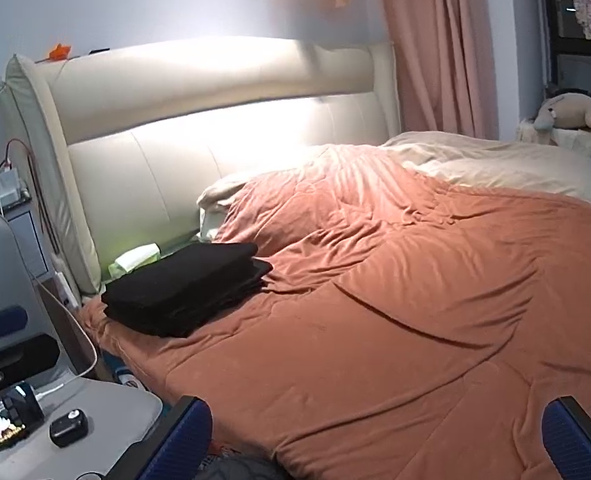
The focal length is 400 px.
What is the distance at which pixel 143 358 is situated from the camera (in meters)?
0.576

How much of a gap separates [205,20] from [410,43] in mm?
968

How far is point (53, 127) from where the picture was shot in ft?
2.677

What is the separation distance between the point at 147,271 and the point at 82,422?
1.160 ft

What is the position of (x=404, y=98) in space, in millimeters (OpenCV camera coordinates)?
(502, -700, 1861)

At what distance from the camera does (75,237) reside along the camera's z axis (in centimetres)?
90.2

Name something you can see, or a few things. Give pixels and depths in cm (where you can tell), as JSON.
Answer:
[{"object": "white nightstand", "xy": [113, 411], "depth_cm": 47.6}, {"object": "orange duvet", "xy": [478, 341]}, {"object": "lit phone", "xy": [8, 424]}]

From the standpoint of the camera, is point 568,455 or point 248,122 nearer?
point 568,455

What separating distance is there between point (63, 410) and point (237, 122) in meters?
1.032

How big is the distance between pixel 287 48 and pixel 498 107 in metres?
0.953

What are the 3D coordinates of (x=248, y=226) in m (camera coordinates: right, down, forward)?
(-0.111, -0.033, 0.966)

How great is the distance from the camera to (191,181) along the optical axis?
1193 mm

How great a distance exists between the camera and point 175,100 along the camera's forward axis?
1146mm

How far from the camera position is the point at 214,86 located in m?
1.234

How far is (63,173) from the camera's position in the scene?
850 millimetres

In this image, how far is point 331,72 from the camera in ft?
5.306

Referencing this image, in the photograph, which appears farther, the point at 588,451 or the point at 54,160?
the point at 54,160

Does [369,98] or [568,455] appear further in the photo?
[369,98]
